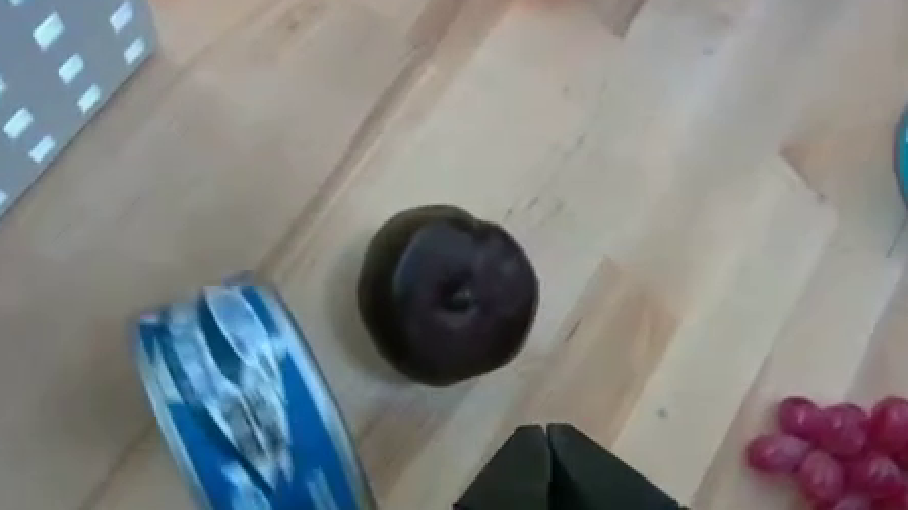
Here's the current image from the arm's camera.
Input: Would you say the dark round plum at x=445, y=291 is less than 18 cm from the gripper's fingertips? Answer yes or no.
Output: yes
